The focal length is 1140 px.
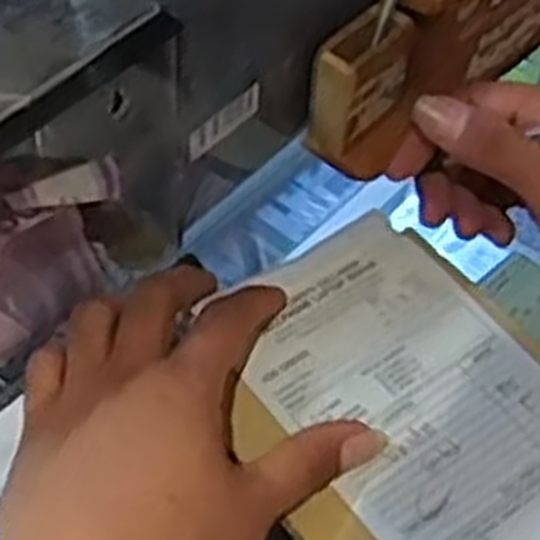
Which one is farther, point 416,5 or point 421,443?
point 416,5

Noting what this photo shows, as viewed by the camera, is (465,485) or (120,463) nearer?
(120,463)

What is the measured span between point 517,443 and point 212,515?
0.455 feet

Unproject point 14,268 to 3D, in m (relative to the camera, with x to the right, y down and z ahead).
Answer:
(-0.101, -0.001, 0.449)

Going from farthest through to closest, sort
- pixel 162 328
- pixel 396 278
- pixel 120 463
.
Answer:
pixel 396 278 → pixel 162 328 → pixel 120 463

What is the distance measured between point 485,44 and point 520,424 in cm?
21.0

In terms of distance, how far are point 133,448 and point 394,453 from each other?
11.9 centimetres

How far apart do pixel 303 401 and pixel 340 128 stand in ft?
0.466

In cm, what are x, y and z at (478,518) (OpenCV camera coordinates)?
(7.8, 9.3, 44.0)

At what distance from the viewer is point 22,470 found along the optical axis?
0.409 m

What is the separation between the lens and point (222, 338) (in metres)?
0.444

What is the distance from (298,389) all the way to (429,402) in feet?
0.174

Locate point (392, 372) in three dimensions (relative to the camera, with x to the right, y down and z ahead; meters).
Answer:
(0.050, 0.042, 0.478)

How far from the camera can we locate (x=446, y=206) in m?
0.521

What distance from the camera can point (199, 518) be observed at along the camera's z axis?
0.385m

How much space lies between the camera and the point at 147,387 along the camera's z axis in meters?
0.401

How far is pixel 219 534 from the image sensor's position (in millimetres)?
389

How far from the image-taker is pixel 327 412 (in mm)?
467

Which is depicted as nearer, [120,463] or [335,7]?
[120,463]

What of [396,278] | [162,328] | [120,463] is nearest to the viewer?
[120,463]

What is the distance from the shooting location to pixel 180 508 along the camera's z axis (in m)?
0.381

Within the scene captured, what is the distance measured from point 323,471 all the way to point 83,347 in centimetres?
10.3

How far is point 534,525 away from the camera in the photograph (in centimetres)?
43.9
